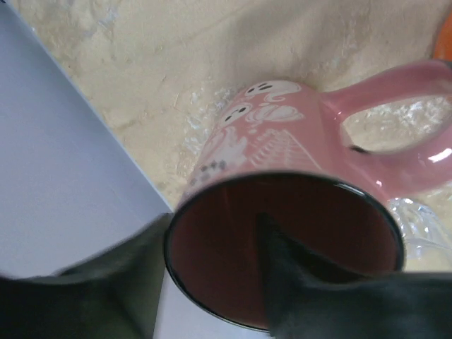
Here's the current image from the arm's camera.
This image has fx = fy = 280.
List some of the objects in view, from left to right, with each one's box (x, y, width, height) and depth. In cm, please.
1. gray panel: [0, 4, 170, 273], 23.2 cm
2. clear plastic object: [388, 198, 64, 73], 21.9 cm

